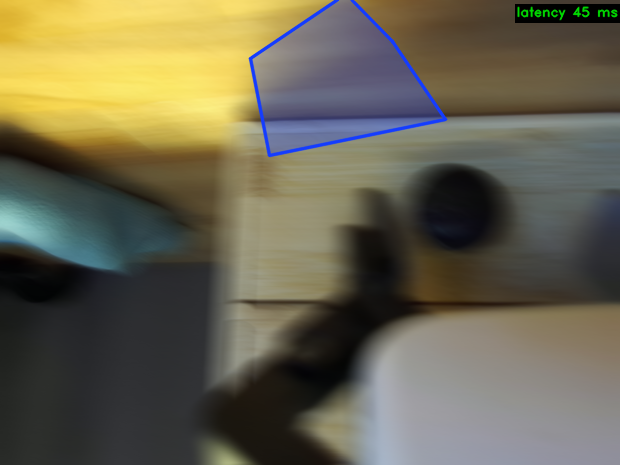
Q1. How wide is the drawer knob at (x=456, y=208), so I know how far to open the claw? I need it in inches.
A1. about 1.2 inches

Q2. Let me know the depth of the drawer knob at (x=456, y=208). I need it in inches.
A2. about 6.2 inches

